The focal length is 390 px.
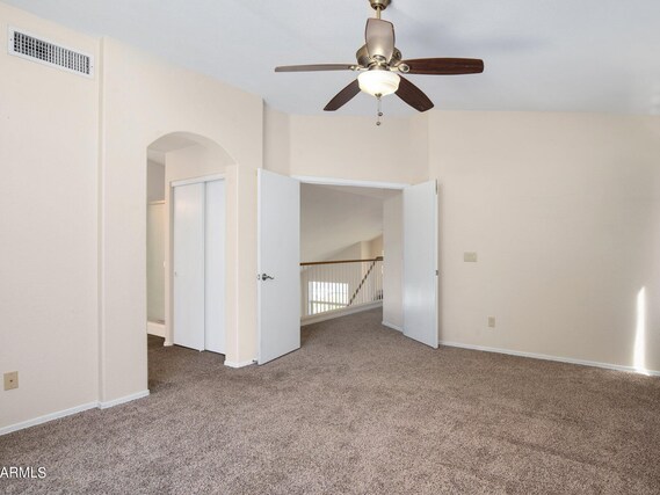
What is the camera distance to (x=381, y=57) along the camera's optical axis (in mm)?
2140

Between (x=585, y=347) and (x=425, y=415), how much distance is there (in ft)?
7.72

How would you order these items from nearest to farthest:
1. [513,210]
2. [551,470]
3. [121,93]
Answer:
[551,470] → [121,93] → [513,210]

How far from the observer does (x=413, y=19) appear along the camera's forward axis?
259cm

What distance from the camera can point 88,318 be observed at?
2940 millimetres

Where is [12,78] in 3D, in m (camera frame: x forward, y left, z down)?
(2.58, 2.11, -1.12)

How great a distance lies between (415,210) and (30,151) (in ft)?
12.8

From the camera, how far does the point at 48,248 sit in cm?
275

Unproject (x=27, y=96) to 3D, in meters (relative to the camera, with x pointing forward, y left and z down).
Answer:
(2.64, 2.06, -1.03)

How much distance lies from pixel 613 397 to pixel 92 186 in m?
4.49

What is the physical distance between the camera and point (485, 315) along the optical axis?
455cm

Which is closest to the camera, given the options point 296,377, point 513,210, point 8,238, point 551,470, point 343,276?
point 551,470

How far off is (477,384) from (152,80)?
12.6 ft

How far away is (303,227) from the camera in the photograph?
27.5 feet

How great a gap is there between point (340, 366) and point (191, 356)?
1684 millimetres

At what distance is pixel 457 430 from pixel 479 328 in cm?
224

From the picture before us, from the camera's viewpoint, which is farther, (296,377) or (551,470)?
(296,377)

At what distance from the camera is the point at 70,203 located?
2.85 metres

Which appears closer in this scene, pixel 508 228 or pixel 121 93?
pixel 121 93

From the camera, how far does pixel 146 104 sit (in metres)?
3.20

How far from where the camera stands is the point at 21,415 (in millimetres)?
2617

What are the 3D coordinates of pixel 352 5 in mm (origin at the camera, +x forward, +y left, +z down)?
(2489, -144, -1567)

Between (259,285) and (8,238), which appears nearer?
(8,238)
